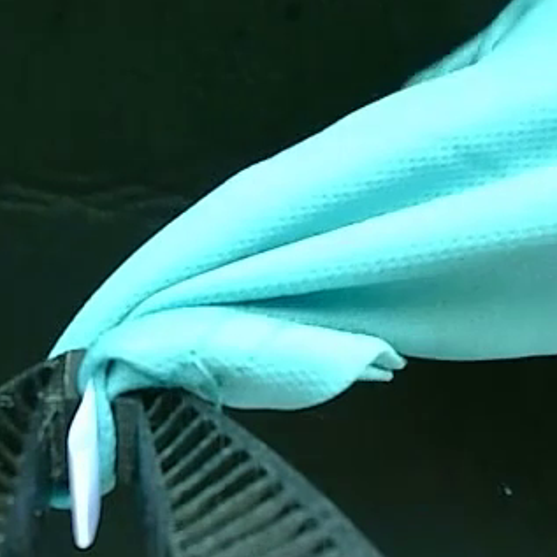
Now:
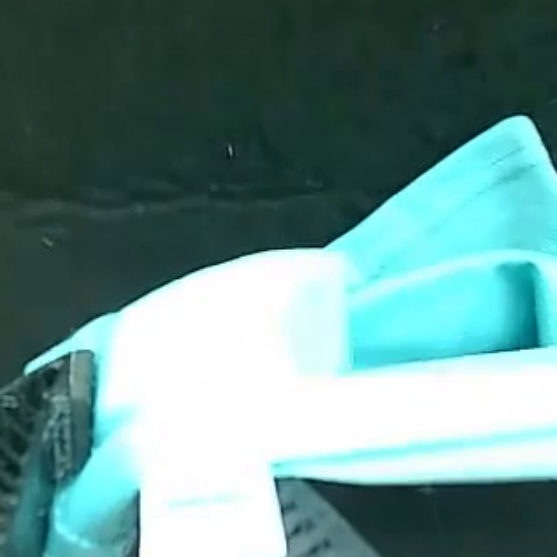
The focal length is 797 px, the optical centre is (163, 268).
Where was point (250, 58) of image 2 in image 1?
[360, 83]
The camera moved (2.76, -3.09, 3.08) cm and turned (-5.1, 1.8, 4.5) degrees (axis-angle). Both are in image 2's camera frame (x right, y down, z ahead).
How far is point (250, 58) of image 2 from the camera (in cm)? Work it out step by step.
Match in image 1: (360, 83)
Lens distortion: small
Without the rotation = (360, 83) rotated by (5.1, -1.8, -4.5) degrees = (320, -6)
Parallax in x = 320 - 250 = 70 px
Pixels from centre = 320 - 163 = 157 px
Depth = (focal length * move right - pixels from centre * move ahead) / parallax = (797 * 2.76 - 157 * 3.08) / 70 = (2199.72 - 483.56) / 70 = 1716.16 / 70 = 24.5 cm
